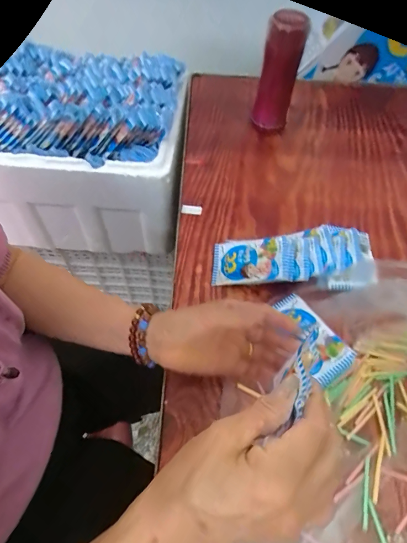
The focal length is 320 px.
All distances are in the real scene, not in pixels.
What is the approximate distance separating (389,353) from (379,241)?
0.223 m

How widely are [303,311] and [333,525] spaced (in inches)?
8.47

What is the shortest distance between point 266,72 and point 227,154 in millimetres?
160

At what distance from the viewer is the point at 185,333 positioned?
310 millimetres

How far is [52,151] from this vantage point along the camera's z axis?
1.919 feet

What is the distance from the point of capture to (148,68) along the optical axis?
671mm

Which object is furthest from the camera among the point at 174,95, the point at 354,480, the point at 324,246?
the point at 174,95

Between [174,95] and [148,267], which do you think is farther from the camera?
[148,267]

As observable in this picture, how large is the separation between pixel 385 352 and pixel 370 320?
0.046 meters

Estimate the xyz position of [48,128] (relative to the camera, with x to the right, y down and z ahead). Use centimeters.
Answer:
(-28.5, -26.3, 58.2)

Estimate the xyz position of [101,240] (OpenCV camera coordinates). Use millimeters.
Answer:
(-219, -67, 676)

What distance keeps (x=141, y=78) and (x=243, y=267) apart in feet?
1.579

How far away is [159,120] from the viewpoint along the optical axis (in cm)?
57.9

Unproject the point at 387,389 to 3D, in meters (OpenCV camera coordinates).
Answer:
(0.215, 0.137, 0.366)

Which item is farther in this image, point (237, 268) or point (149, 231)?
point (149, 231)

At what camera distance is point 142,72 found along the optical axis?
65.9cm

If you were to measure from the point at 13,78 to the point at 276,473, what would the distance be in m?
0.800

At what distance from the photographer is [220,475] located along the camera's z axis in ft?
0.575

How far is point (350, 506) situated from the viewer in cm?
30.4

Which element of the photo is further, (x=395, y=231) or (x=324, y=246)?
(x=395, y=231)

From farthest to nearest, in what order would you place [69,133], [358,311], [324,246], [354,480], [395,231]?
[69,133], [395,231], [324,246], [358,311], [354,480]

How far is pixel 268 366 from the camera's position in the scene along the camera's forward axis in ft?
1.115

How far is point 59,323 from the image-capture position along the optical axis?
1.194 ft
